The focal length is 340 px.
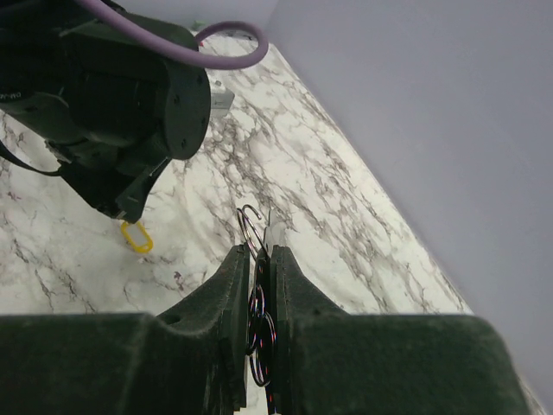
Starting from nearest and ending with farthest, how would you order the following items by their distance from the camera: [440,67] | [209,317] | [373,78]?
[209,317], [440,67], [373,78]

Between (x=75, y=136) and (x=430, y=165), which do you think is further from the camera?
(x=430, y=165)

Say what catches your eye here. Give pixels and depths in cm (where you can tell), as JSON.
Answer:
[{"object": "keyring", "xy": [251, 226]}, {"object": "key", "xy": [136, 236], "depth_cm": 40.7}]

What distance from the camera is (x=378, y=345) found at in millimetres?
31

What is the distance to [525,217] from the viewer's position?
1.853 feet

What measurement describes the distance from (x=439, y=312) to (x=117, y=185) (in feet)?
1.870

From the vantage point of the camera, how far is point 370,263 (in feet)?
1.934

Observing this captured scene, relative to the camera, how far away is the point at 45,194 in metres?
0.388

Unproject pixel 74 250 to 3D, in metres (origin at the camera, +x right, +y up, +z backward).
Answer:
(-0.225, -0.044, -0.370)

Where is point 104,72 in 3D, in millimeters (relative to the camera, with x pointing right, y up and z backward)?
(-89, 71, -172)

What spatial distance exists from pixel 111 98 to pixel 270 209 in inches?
15.04

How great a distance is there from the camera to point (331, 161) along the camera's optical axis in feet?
2.324

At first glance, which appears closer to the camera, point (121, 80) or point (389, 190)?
point (121, 80)

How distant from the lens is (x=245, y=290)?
4.00 inches

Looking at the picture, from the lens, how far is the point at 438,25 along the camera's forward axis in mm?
605

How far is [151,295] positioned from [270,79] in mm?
574

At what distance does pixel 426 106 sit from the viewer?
25.67 inches

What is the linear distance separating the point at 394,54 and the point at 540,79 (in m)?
0.260
